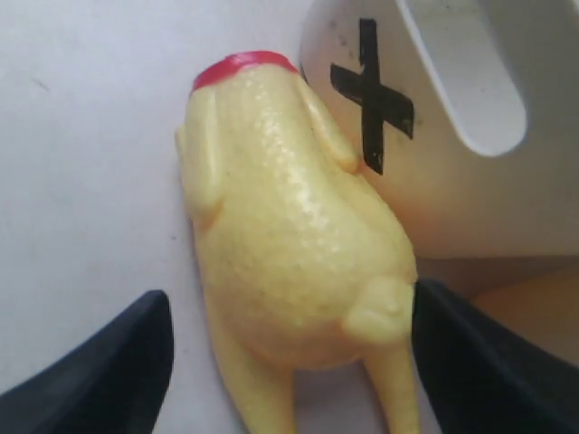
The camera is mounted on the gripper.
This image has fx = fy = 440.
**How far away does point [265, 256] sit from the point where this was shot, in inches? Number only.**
5.7

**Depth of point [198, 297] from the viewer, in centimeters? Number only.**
20.3

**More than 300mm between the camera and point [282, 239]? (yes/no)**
No.

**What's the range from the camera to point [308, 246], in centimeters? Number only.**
14.3

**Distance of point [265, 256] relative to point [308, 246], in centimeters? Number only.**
1.4

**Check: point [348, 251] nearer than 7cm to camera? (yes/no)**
No.

